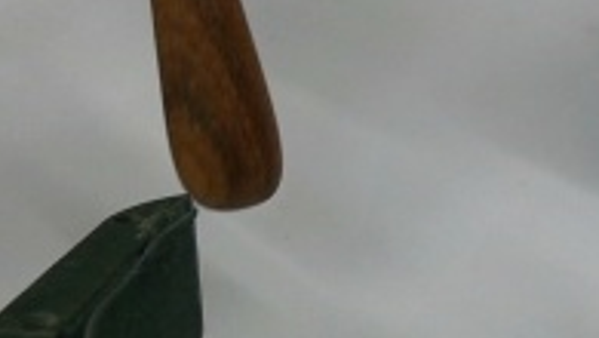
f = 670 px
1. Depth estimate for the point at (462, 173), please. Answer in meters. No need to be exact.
The depth is 0.25 m.
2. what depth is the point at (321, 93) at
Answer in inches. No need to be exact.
The point at (321, 93) sits about 12 in away.
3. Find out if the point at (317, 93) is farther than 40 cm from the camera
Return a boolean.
False
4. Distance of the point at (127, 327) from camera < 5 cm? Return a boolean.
False
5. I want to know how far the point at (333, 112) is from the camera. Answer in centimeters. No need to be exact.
Roughly 29 cm from the viewpoint.
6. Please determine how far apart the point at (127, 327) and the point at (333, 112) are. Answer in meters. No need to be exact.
Estimated: 0.22 m.
